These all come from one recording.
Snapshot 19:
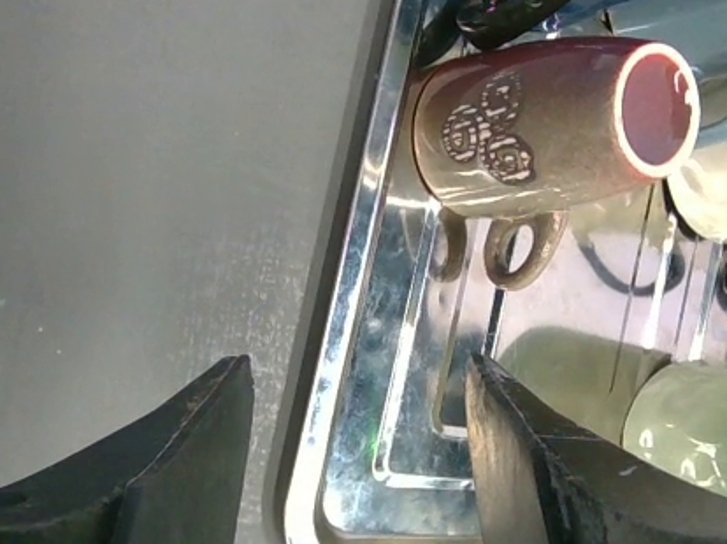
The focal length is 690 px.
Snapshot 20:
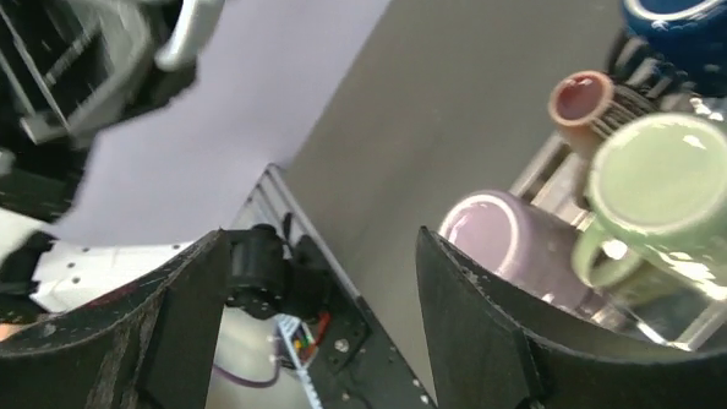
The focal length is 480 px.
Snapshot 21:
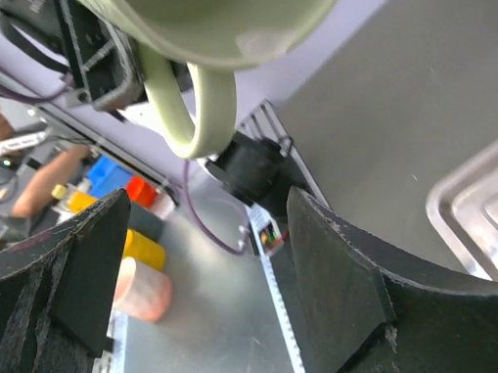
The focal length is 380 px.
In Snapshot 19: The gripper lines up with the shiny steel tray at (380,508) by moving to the right.
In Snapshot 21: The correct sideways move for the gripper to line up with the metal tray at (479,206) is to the right.
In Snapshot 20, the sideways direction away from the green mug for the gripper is left.
